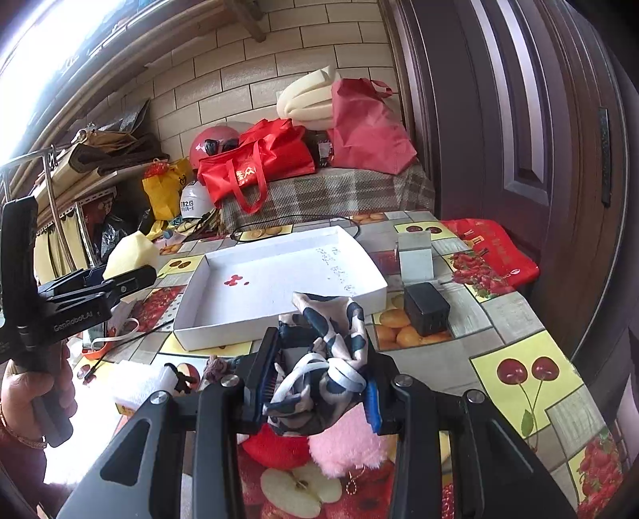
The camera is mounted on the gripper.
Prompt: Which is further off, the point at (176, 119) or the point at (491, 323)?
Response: the point at (176, 119)

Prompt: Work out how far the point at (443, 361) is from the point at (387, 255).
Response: 0.262 m

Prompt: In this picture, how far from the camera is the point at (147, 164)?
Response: 0.812 m

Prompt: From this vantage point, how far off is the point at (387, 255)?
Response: 0.460 m

